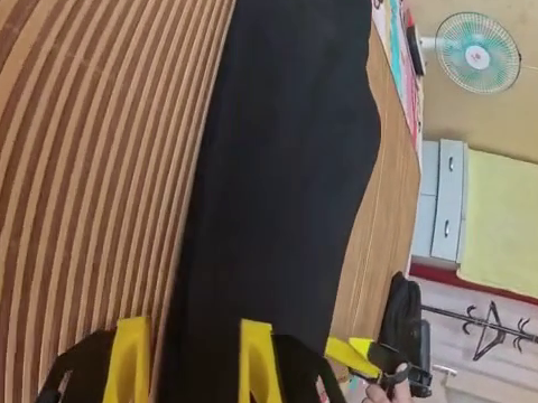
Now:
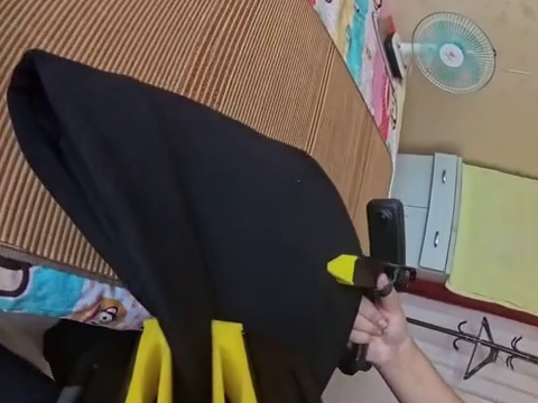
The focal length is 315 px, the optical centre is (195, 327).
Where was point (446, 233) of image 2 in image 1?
[456, 222]
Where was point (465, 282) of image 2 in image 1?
[474, 269]
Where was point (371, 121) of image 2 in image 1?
[410, 134]
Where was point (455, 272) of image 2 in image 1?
[465, 260]
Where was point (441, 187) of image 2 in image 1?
[448, 175]
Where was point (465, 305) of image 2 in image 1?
[474, 289]
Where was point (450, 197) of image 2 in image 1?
[458, 185]
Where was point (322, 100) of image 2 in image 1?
[387, 131]
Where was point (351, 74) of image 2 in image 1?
[399, 89]
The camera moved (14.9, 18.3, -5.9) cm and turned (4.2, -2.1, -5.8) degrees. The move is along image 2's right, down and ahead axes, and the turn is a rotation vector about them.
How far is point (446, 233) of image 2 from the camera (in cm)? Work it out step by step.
In image 1: (456, 222)
Lens distortion: too large to triangulate
Depth by eye: about 134.3 cm
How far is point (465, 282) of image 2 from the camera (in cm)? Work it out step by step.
In image 1: (474, 269)
Lens distortion: too large to triangulate
Depth by eye: about 133.5 cm
